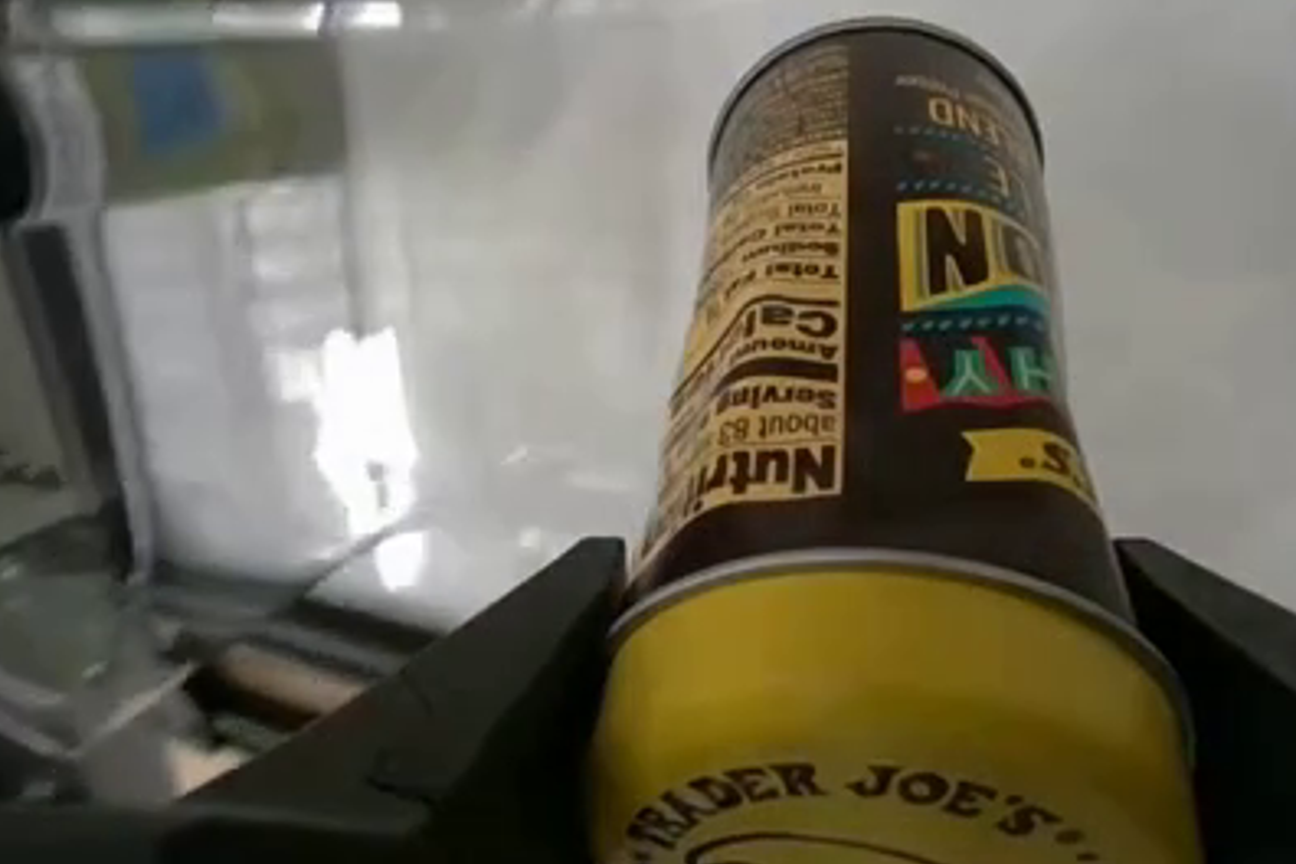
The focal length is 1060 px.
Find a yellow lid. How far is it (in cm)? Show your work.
Position in the image: (888, 800)
Opposite edges: (594, 774), (1186, 774)
Span in pixels = 1186 - 594 = 592 px
True span ~ 4.1 cm
Distance = focal length * true span / span in pixels = 1060 * 4.1 / 592 = 7.3 cm
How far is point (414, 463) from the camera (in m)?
0.351
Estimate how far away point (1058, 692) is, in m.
0.070
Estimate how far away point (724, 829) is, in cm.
7.5
